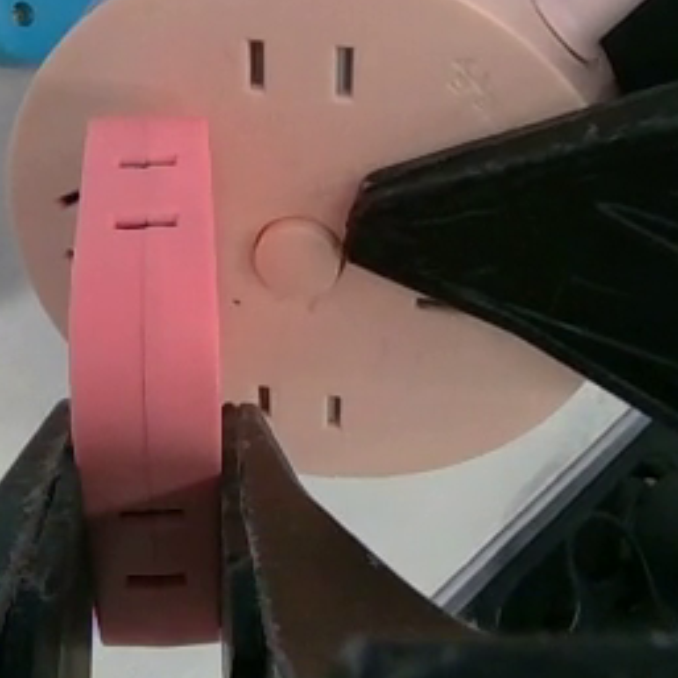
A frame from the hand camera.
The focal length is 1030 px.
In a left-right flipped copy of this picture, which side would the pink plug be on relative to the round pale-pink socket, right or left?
Right
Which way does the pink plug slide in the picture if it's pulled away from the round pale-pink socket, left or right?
Left
